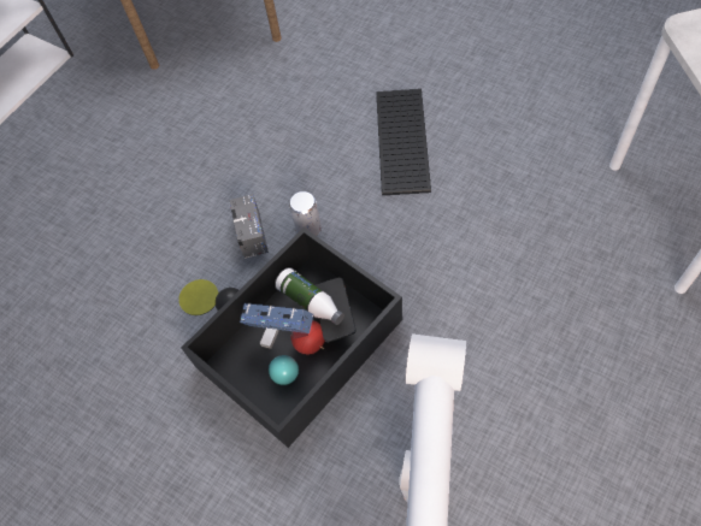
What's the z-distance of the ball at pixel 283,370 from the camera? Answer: 1.51 m
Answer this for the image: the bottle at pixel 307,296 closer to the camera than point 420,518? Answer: no
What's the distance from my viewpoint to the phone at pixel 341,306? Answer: 1.57 m
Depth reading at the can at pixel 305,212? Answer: 1.65 m
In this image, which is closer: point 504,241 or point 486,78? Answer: point 504,241
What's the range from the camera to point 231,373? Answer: 1.58 m
